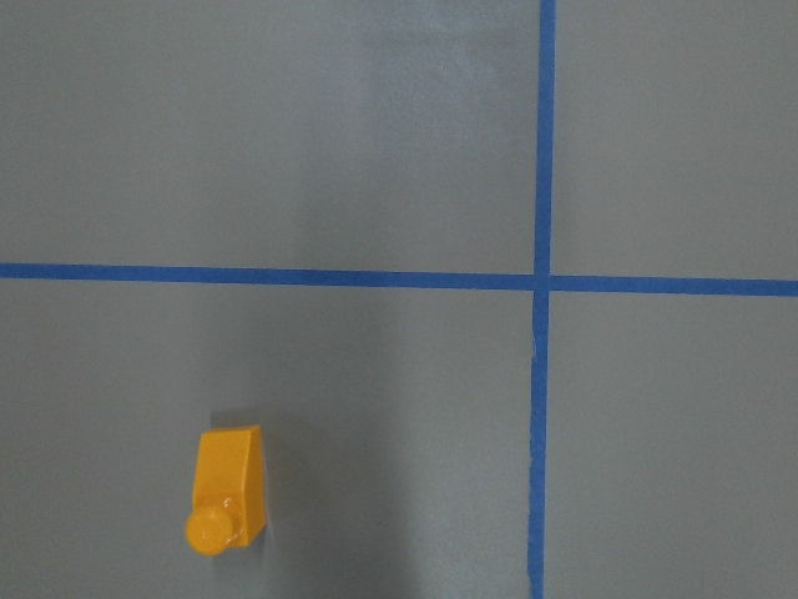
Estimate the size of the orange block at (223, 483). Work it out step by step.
Physical size ≈ 6.9 cm
Endpoints: (220, 428), (228, 549)
Size in the image = √((228 - 220)² + (549 - 428)²) = 121 px
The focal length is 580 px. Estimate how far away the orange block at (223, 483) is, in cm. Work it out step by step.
Depth = focal length × physical size / size in the image = 580 × 6.9 / 121 = 33.1 cm
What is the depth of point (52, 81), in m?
0.381
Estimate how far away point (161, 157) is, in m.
0.375
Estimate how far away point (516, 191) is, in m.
0.362
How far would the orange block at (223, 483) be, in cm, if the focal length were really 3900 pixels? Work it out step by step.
Depth = focal length × physical size / size in the image = 3900 × 6.9 / 121 = 222.4 cm
